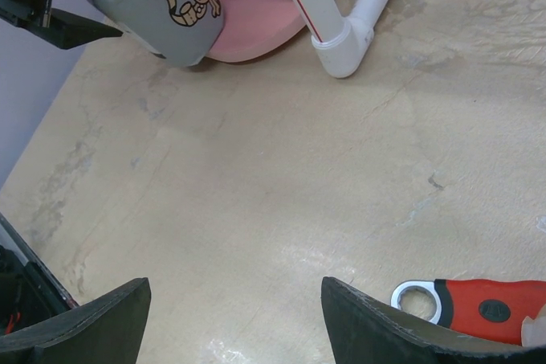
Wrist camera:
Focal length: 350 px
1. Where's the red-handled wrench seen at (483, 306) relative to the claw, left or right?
Should be right.
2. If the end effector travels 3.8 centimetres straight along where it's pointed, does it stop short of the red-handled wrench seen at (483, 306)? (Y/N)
N.
